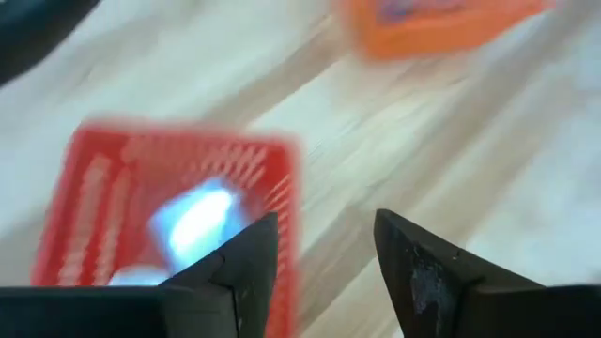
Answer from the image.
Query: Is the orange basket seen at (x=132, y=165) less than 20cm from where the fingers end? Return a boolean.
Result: True
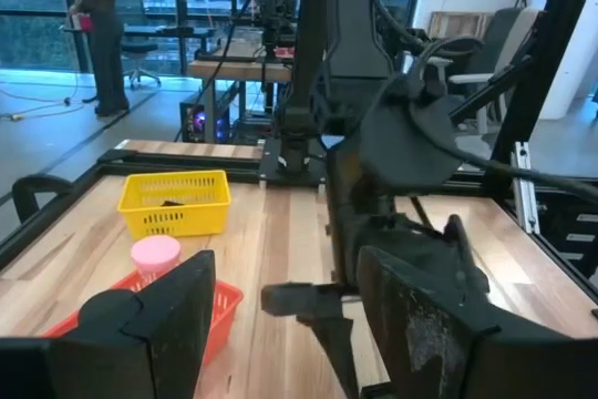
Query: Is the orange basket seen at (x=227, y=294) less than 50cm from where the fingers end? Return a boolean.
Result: True
